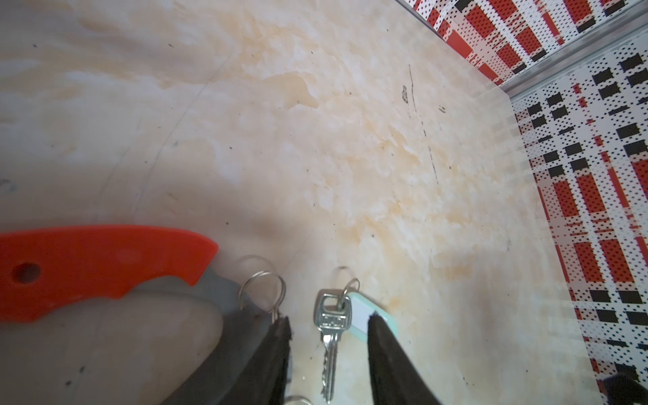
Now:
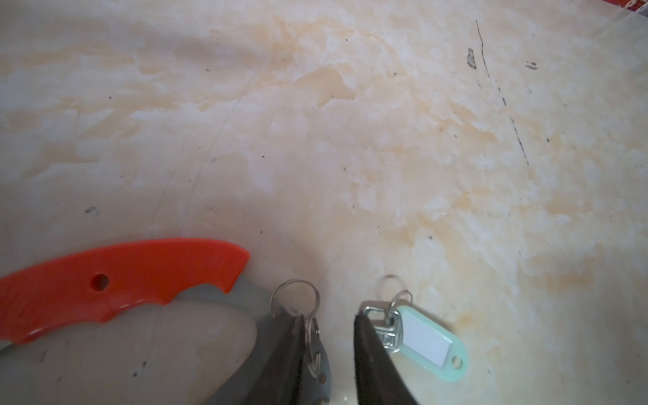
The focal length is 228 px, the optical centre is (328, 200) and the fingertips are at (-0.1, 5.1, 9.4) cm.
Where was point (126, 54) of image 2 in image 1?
[62, 1]
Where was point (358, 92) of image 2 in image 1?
[320, 103]
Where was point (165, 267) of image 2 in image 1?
[119, 257]
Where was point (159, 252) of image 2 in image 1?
[113, 239]
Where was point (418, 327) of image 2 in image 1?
[363, 310]
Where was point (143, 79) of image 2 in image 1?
[85, 35]
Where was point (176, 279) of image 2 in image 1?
[132, 270]
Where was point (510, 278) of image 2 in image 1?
[424, 269]
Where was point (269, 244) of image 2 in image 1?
[235, 236]
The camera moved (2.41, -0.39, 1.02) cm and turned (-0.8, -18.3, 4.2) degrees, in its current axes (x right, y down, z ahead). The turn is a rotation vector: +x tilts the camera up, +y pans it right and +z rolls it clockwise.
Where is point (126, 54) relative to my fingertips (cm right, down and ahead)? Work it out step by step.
Same point in image 1: (62, 1)
Lens distortion: small
Corrected for the turn = (62, 1) rotated by (0.8, 18.3, -4.2) degrees = (179, 59)
Disparity in x = 179 - 126 = 53 px
Pixels from centre = 179 - 328 = -149 px
Depth = (focal length * move right - pixels from centre * move ahead) / disparity = (228 * 2.41 - (-149) * 1.02) / 53 = (549.48 - (-151.98)) / 53 = 701.46 / 53 = 13.2 cm
Right of the camera ≈ -11.8 cm
Down from the camera ≈ -7.9 cm
From the fingertips = (right, down, depth) - fingertips = (-11.8, -7.9, 13.2) - (-0.1, 5.1, 9.4) = (-11.7, -13.0, 3.8) cm
Is that point where the fingertips would close? no
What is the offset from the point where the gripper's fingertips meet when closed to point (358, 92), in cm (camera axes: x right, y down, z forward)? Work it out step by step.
Same point in image 1: (320, 103)
Lens distortion: small
Corrected for the turn = (320, 103) rotated by (0.8, 18.3, -4.2) degrees = (387, 94)
Disparity in x = 387 - 358 = 29 px
Pixels from centre = 387 - 328 = 59 px
Depth = (focal length * move right - pixels from centre * move ahead) / disparity = (228 * 2.41 - 59 * 1.02) / 29 = (549.48 - 60.18) / 29 = 489.3 / 29 = 16.9 cm
Right of the camera ≈ 2.2 cm
Down from the camera ≈ -7.5 cm
From the fingertips = (right, down, depth) - fingertips = (2.2, -7.5, 16.9) - (-0.1, 5.1, 9.4) = (2.3, -12.6, 7.5) cm
Is that point where the fingertips would close? no
